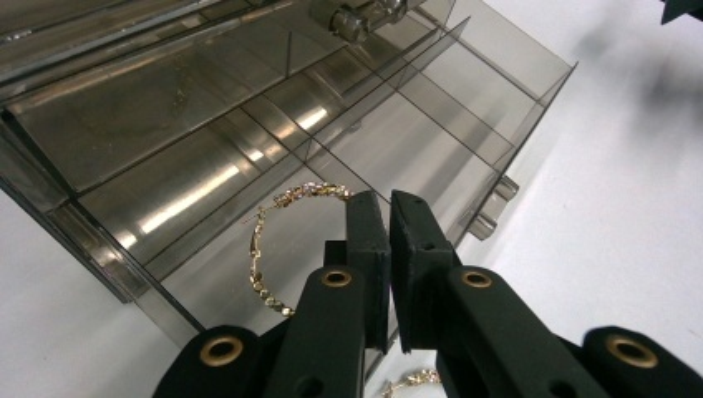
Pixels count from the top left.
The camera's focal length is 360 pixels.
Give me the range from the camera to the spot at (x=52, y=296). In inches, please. 5.5 in.
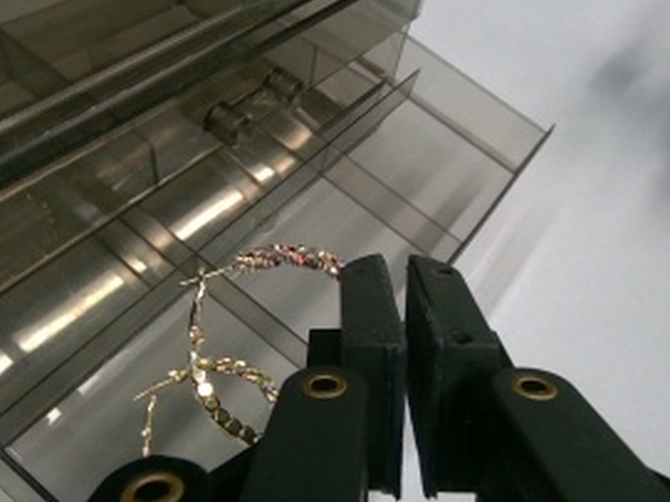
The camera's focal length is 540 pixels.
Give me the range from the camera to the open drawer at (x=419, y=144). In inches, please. 12.0 in.
